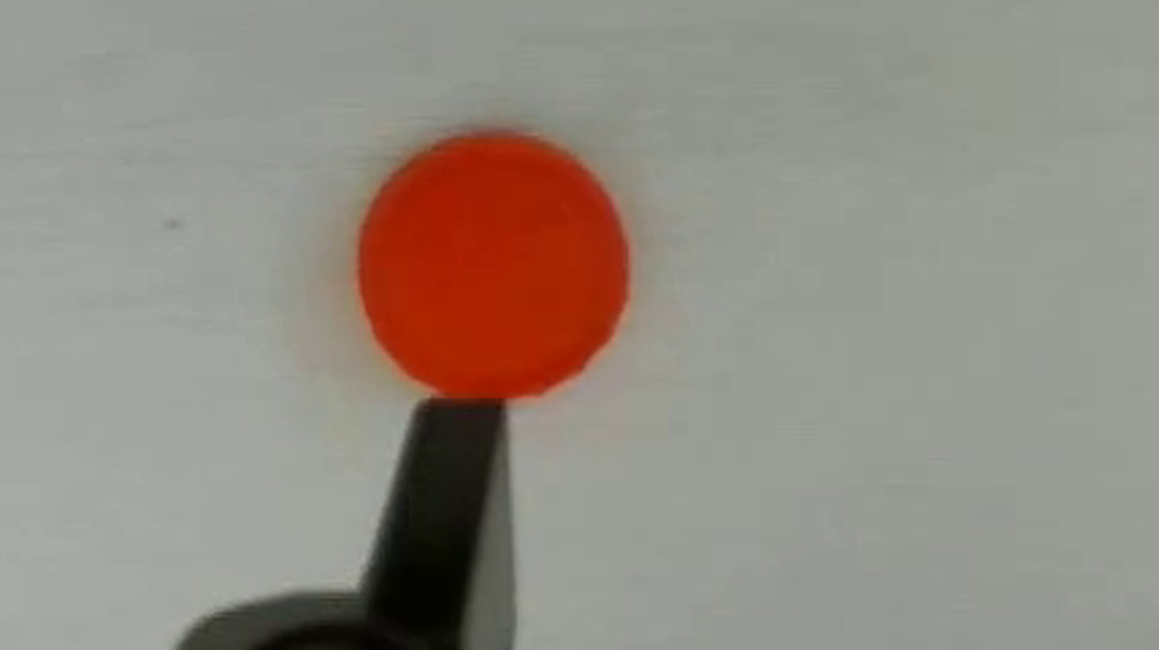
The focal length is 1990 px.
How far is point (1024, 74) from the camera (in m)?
0.245
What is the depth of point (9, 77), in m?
0.227
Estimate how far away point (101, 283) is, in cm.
23.4
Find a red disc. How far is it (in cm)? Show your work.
Location: (494, 253)
Edge pixels: (358, 265), (626, 265)
Size in pixels = 626 - 358 = 268 px
True size ≈ 3.2 cm
Depth = focal length * true size / size in pixels = 1990 * 3.2 / 268 = 23.8 cm
